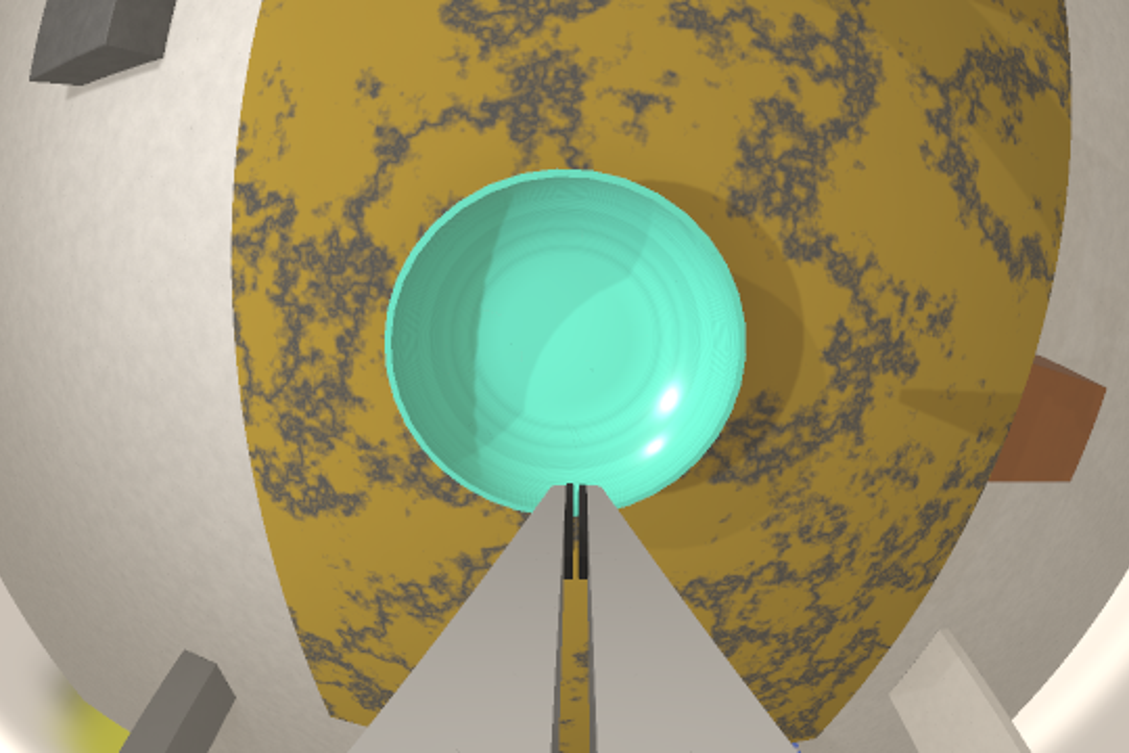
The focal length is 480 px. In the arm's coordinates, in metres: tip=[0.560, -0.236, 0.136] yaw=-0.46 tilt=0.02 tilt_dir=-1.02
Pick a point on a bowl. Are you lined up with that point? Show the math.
Bowl: at (565, 339)
Going straight down, the gripper lands at: (572, 338)
Offset right in the image ≈ -0.003 m
Offset up in the image ≈ -0.001 m
Image right, in the arm's axes = (cos(yaw), sin(yaw)) = (cos(-0.46), sin(-0.46)) = (0.896, -0.444)
Image up, in the arm's axes = (-sin(yaw), cos(yaw)) = (0.444, 0.896)
Move = offset right × image right + offset up × image up = -0.003 × (0.896, -0.444) + (-0.001) × (0.444, 0.896) = (-0.003, 0.000) m
Goal = tip + move = (0.560, -0.236) + (-0.003, 0.000) = (0.557, -0.236) m
Distance to move = √((-0.003)² + 0.000²) = 0.003 m
Lined up (within 0.02 m)? 0.003 < 0.02, so yes
